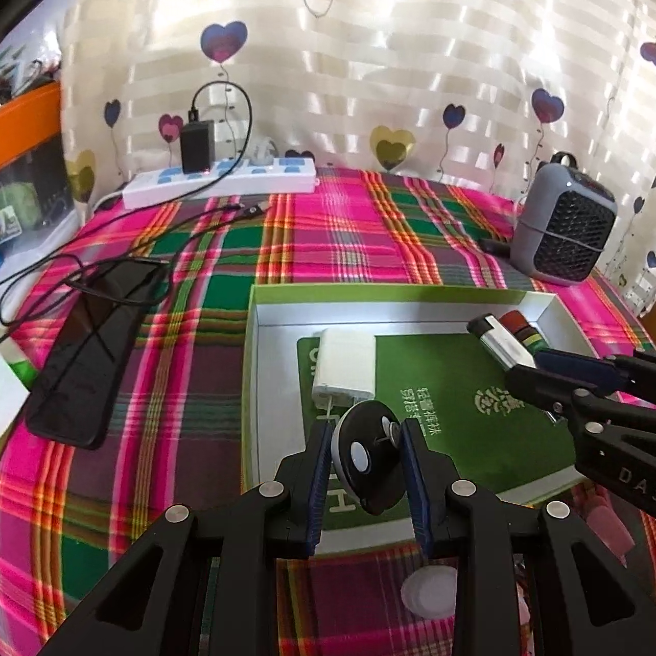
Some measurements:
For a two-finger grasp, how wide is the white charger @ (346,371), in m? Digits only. 0.032
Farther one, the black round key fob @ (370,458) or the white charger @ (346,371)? white charger
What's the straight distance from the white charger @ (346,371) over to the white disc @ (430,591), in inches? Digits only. 4.6
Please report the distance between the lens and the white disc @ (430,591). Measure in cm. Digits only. 10.2
